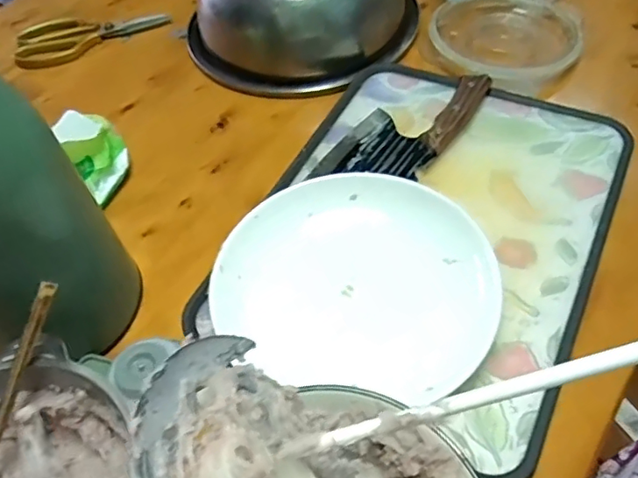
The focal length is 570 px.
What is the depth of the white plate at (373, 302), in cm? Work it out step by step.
Opposite edges: (208, 288), (502, 288)
Physical size parallel to the image plane ~ 23.5 cm
Apparent size = 502 - 208 = 294 px
Depth = focal length * physical size / apparent size = 570 * 23.5 / 294 = 45.6 cm
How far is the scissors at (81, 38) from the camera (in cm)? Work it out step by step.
Opposite edges: (14, 60), (170, 16)
Physical size parallel to the image plane ~ 21.4 cm
Apparent size = sqrt((170 - 14)**2 + (60 - 16)**2) = 162 px
Depth = focal length * physical size / apparent size = 570 * 21.4 / 162 = 75.3 cm
